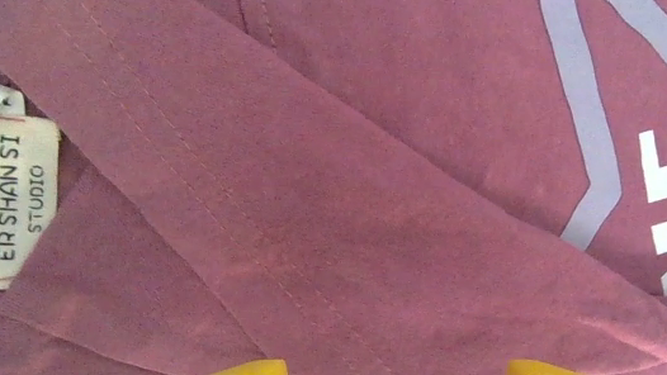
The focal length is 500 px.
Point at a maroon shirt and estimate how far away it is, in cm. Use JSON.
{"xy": [358, 150], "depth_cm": 13.2}
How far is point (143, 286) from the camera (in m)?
0.123
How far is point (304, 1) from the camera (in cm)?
12.9
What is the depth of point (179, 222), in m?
0.124
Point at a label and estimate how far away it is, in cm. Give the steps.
Location: (15, 188)
Edge pixels: (18, 117), (18, 271)
Apparent size = 271 − 117 = 154 px
Real size ≈ 3.6 cm
Depth = focal length × real size ÷ apparent size = 500 × 3.6 ÷ 154 = 11.7 cm
